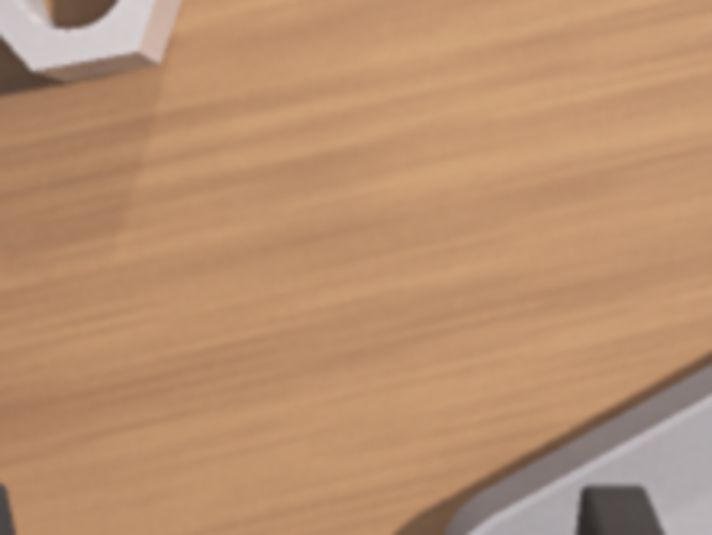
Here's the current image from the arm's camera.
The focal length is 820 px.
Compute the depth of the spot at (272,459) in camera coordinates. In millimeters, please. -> 204
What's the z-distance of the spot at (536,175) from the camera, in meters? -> 0.20
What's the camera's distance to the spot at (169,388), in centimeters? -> 20
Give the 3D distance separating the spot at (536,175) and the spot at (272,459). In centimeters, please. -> 9
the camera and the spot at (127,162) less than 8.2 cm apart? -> No
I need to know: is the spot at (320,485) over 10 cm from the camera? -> Yes
